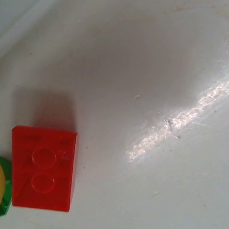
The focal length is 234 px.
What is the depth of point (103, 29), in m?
0.123
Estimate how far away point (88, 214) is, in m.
0.159
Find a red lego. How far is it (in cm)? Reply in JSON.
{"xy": [42, 168], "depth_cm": 12.1}
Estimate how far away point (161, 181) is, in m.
0.151
